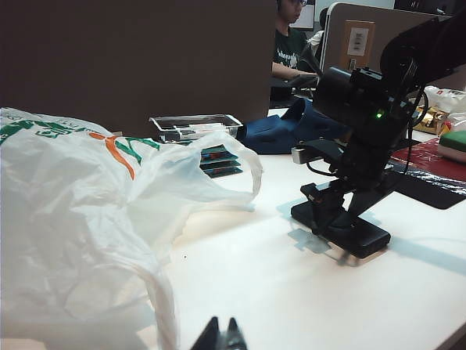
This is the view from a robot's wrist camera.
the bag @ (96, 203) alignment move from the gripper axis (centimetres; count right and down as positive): [-13, 8]
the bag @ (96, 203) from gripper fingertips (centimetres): 25
